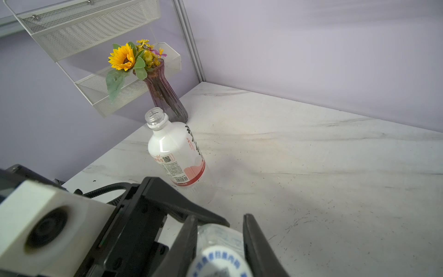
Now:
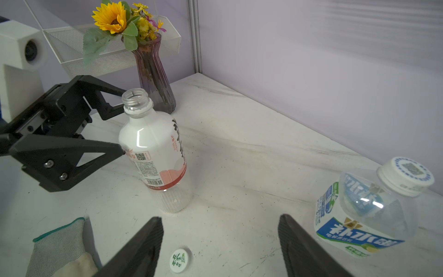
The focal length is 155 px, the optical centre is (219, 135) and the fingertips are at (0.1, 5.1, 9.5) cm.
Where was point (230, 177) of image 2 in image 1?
[246, 167]
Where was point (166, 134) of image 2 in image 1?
[183, 137]
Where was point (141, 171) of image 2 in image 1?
[169, 171]
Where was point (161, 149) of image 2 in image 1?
[180, 150]
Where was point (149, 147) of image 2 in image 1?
[171, 150]
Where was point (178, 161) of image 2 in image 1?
[197, 158]
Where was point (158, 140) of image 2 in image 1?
[177, 143]
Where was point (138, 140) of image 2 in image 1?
[161, 147]
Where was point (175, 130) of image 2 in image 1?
[188, 133]
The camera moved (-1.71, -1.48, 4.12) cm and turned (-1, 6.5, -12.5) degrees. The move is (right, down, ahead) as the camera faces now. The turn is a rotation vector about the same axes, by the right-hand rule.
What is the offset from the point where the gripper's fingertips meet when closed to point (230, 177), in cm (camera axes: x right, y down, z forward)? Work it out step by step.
Match in image 1: (246, 167)
Lens distortion: small
With the camera's turn undone = (246, 167) rotated by (1, -6.5, 12.5) degrees = (221, 167)
Parallax in y = 167 - 177 = -10 px
Pixels from centre = 167 - 135 = 32 px
Depth = (focal length · move down - pixels from centre · move ahead) / parallax = (155 · (-1.48) - 32 · 4.12) / (-10) = (-229.4 - 131.84) / (-10) = -361.24 / (-10) = 36.1 cm
Right of the camera ≈ 2.6 cm
Down from the camera ≈ 9.2 cm
Offset = (right, down, depth) - fingertips = (2.6, 9.2, 36.1) - (0.1, 5.1, 9.5) = (2.5, 4.1, 26.6) cm
If I closed now, would that point be between the fingertips? no
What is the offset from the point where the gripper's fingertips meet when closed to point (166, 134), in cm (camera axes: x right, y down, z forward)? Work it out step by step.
Match in image 1: (183, 137)
Lens distortion: small
With the camera's turn undone = (183, 137) rotated by (1, -6.5, 12.5) degrees = (165, 124)
Parallax in y = 124 - 134 = -10 px
Pixels from centre = 124 - 135 = -11 px
Depth = (focal length · move down - pixels from centre · move ahead) / parallax = (155 · (-1.48) - (-11) · 4.12) / (-10) = (-229.4 - (-45.32)) / (-10) = -184.08 / (-10) = 18.4 cm
Right of the camera = (x - centre x) · depth / focal length = (166 - 219) · 18.4 / 155 = -6.3 cm
Down from the camera = (y - centre y) · depth / focal length = (134 - 135) · 18.4 / 155 = -0.1 cm
Offset = (right, down, depth) - fingertips = (-6.3, -0.1, 18.4) - (0.1, 5.1, 9.5) = (-6.4, -5.2, 8.9) cm
If I closed now, would that point be between the fingertips? no
